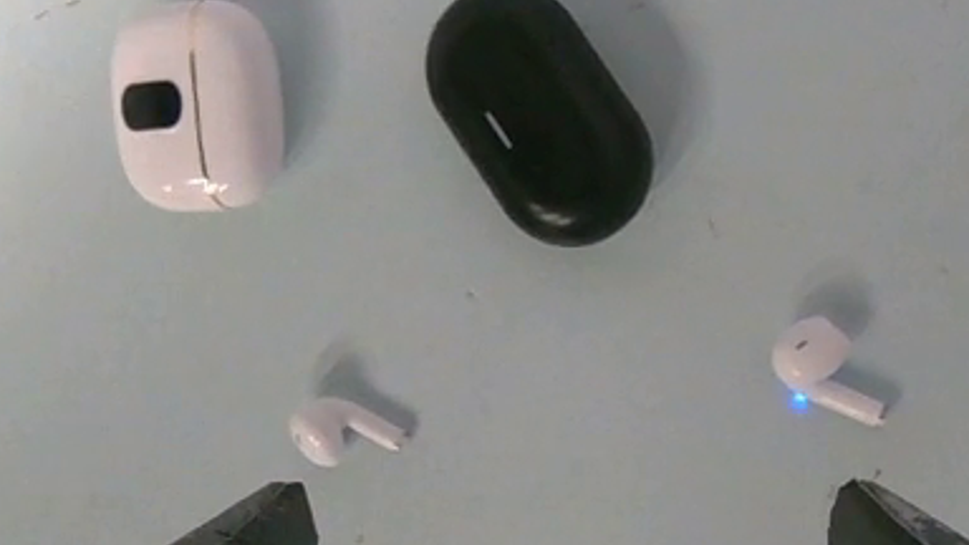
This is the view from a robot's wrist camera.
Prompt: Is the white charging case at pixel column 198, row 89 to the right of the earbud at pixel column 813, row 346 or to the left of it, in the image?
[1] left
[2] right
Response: 1

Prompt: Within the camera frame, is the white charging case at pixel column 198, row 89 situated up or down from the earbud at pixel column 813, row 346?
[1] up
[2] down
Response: 1

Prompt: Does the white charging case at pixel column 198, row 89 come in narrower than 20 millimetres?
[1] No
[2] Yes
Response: 1

